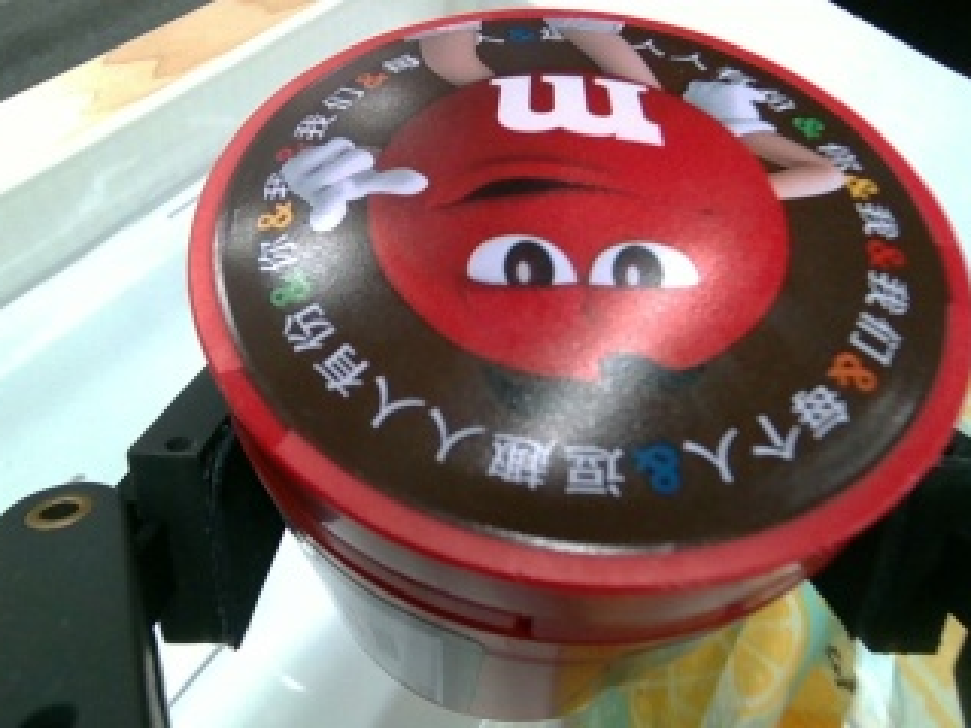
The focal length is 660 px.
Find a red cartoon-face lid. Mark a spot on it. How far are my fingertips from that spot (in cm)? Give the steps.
Where the fingertips would meet: pixel (511, 376), depth ≈ 11.2 cm
Red cartoon-face lid: pixel (584, 250), depth ≈ 6.2 cm
Forward = object depth - fingertip depth = 6.2 - 11.2 = -5.0 cm
Right of the fingertips ≈ 0.2 cm
Down from the fingertips ≈ -1.3 cm
Straight-line distance = sqrt(forward^2 + right^2 + down^2) = sqrt((-5.0)^2 + 0.2^2 + (-1.3)^2) = 5.2 cm
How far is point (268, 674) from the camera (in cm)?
17.3
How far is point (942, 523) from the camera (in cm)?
7.2
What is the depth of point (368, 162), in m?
0.068
